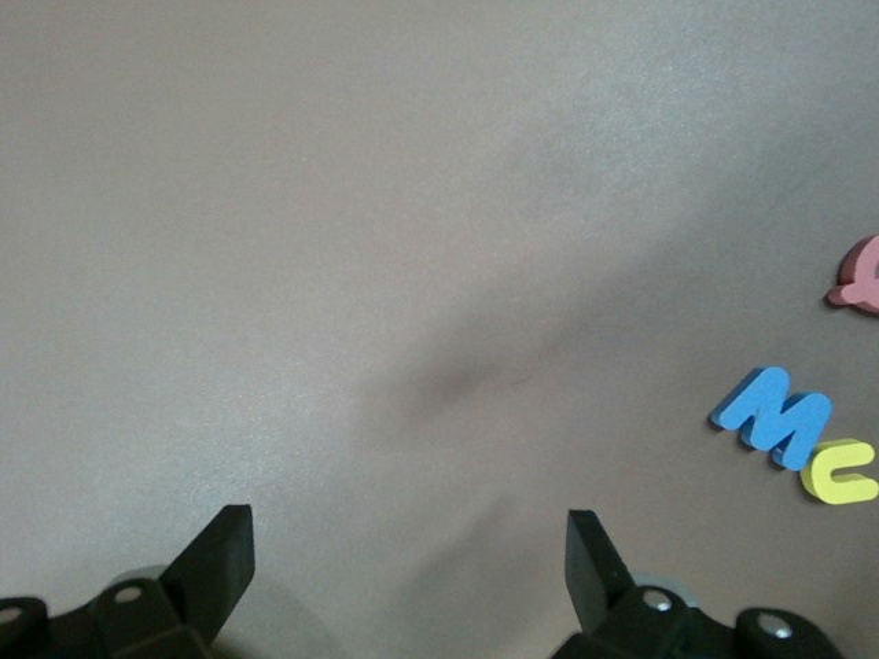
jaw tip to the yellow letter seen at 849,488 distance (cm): 18
